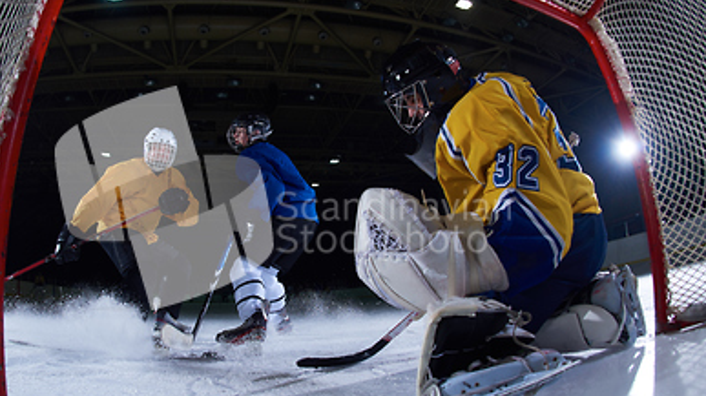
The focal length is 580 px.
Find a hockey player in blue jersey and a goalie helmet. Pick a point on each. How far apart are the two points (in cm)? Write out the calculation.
Hockey player in blue jersey: pixel (283, 227), depth ≈ 386.2 cm
Goalie helmet: pixel (420, 83), depth ≈ 179.1 cm
Offset across the image ≈ 67.9 cm
Depth offset = 386.2 - 179.1 = 207.1 cm
Distance = sqrt(offset across the image^2 + depth offset^2) = sqrt(67.9^2 + 207.1^2) = 217.9 cm
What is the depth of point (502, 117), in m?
1.512
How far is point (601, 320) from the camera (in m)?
1.670
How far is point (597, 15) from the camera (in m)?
2.342
